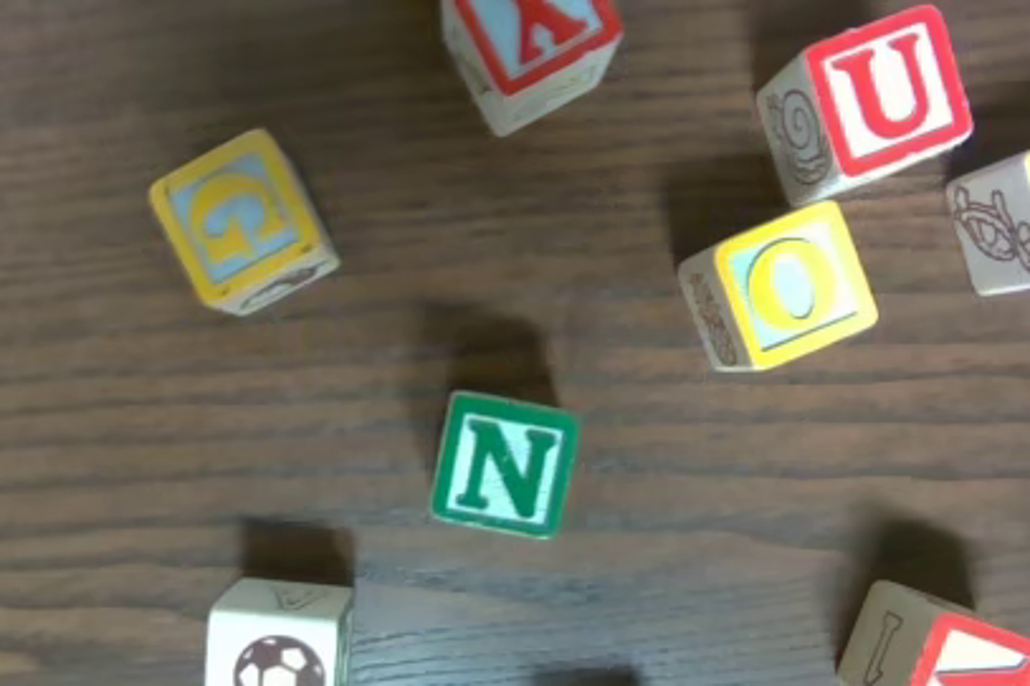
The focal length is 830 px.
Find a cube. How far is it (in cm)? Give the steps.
Position in the image: (231, 203)
Edges: (181, 259), (304, 194)
Span in the image = √((304 - 181)² + (259 - 194)²) = 139 px
Physical span ≈ 3.1 cm
Distance = focal length · physical span / span in the image = 830 · 3.1 / 139 = 18.5 cm
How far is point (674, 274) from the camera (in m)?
0.210
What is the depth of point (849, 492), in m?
0.214
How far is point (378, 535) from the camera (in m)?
0.218
